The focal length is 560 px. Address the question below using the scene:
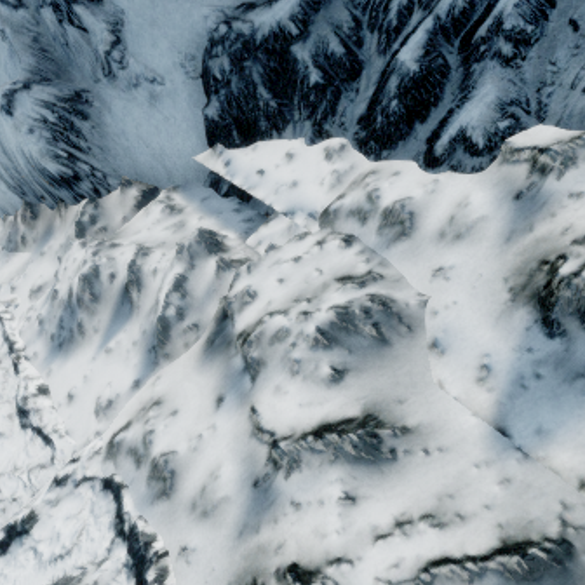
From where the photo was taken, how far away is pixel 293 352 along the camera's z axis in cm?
756

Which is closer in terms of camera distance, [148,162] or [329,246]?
[329,246]

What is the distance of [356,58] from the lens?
10.4 metres

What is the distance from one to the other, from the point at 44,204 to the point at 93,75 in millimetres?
3327

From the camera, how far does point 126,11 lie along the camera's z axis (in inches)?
537

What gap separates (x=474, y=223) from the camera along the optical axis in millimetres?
7522

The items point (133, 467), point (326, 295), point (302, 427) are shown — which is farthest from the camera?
point (133, 467)

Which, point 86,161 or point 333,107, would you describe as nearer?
point 333,107

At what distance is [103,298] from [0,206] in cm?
619

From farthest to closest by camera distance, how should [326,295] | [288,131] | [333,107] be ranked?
1. [288,131]
2. [333,107]
3. [326,295]

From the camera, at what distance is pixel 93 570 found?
7.78 m

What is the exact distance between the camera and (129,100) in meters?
13.6

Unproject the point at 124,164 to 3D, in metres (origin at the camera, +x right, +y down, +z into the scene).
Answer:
(-3.66, -2.72, 13.72)

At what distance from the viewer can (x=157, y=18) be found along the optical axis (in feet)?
44.1

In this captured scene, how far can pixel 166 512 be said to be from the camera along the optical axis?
25.1 feet

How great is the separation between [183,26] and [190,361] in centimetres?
773

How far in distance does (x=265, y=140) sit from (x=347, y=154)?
7.50 ft

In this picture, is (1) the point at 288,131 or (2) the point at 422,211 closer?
(2) the point at 422,211

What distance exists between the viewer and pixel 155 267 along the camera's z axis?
35.2ft

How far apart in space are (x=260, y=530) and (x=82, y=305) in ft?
21.7

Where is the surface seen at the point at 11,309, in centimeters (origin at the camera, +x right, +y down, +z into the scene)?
(-633, 51, 1372)

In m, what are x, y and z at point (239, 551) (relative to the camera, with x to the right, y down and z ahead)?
(-0.65, 3.17, 6.53)

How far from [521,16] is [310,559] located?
773 cm
